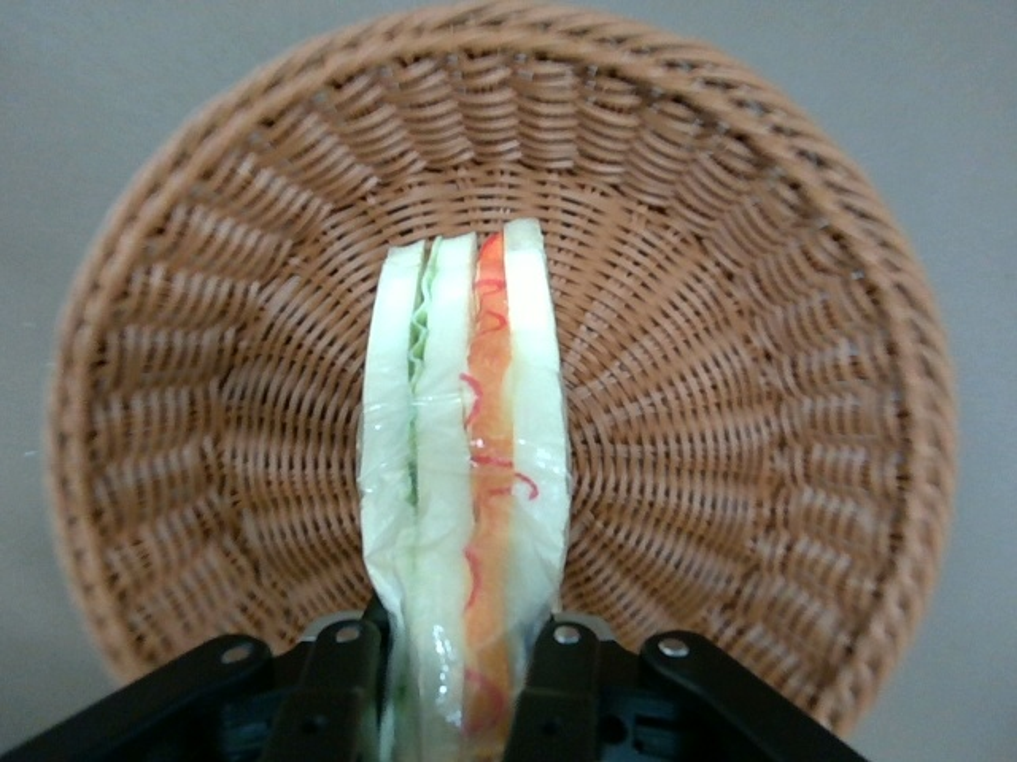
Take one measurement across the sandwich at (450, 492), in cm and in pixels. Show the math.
Real size ≈ 4.8 cm
Endpoints: (362, 496), (570, 487)
Apparent size = √((570 - 362)² + (496 - 487)²) = 208 px
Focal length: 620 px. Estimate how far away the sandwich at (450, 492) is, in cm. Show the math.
Distance = focal length × real size / apparent size = 620 × 4.8 / 208 = 14.3 cm
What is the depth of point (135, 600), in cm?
21.2
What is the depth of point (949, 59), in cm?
23.5
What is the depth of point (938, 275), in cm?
24.6
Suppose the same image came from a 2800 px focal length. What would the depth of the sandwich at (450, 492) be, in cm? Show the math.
Distance = focal length × real size / apparent size = 2800 × 4.8 / 208 = 64.6 cm
